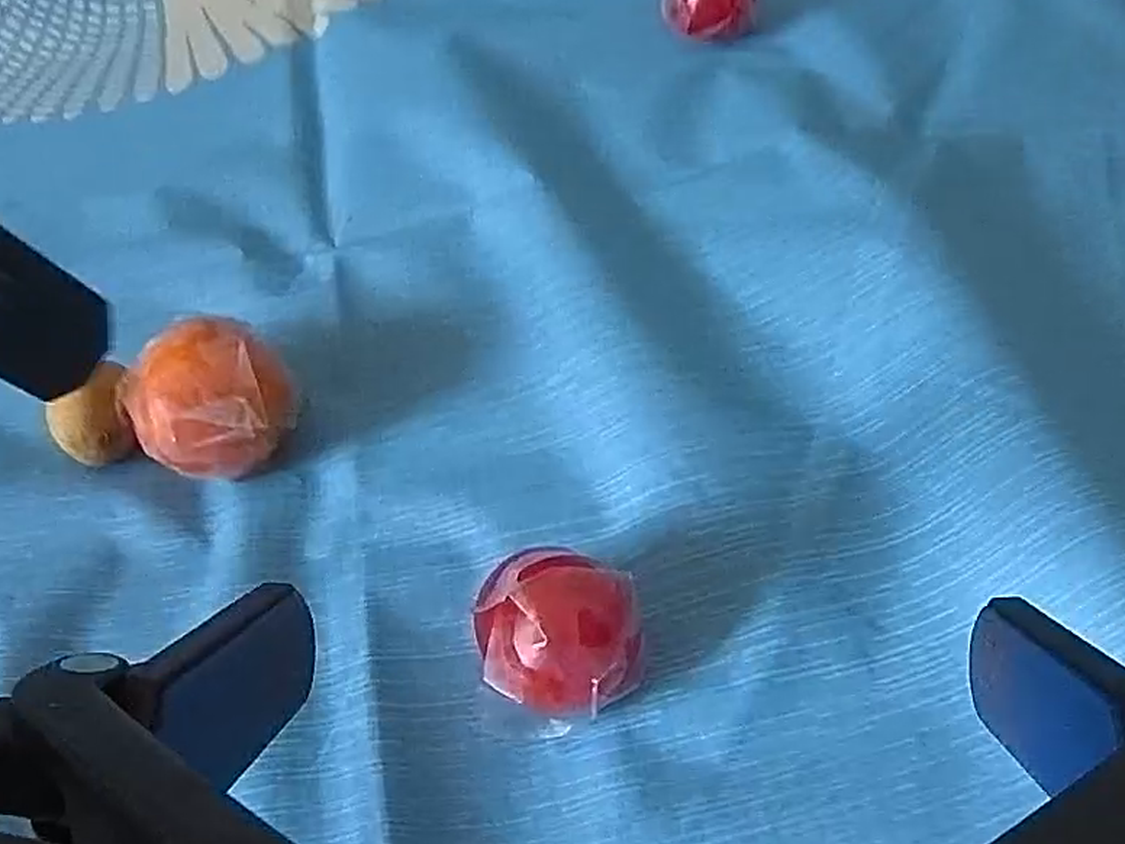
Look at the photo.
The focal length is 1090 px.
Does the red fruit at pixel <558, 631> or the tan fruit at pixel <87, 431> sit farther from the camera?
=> the tan fruit
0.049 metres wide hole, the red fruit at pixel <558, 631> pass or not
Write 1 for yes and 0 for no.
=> 1
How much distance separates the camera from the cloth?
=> 0.261 metres
